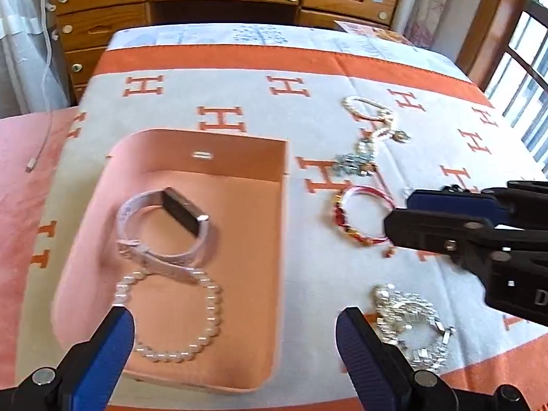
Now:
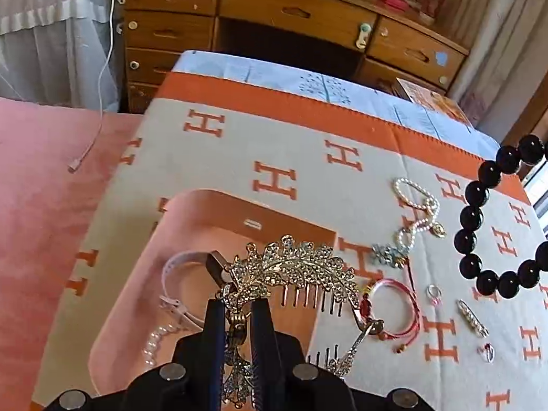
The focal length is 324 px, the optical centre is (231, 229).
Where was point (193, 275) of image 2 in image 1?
[153, 218]
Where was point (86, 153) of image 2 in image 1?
[40, 150]
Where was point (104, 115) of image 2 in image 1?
[52, 114]
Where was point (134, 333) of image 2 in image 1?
[101, 290]
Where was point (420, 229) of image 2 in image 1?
[381, 138]
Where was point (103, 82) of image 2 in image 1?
[49, 91]
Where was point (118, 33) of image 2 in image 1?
[55, 40]
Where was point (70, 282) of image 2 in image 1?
[34, 258]
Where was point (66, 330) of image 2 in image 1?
[37, 305]
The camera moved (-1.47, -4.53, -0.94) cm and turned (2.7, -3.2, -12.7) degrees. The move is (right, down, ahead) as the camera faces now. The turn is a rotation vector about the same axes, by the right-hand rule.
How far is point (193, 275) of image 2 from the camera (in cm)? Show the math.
Match in image 1: (153, 218)
Lens distortion: small
Without the rotation = (153, 218) rotated by (-2.7, 3.2, 12.7) degrees = (174, 219)
Parallax in y = 219 - 275 = -56 px
Pixels from centre = 219 - 229 = -10 px
Depth = (focal length * move down - pixels from centre * move ahead) / parallax = (324 * (-4.53) - (-10) * (-0.94)) / (-56) = (-1467.72 - 9.4) / (-56) = -1477.12 / (-56) = 26.4 cm
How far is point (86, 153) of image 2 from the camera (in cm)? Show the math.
Match in image 1: (40, 150)
Lens distortion: too large to triangulate
Depth by eye: about 49.8 cm
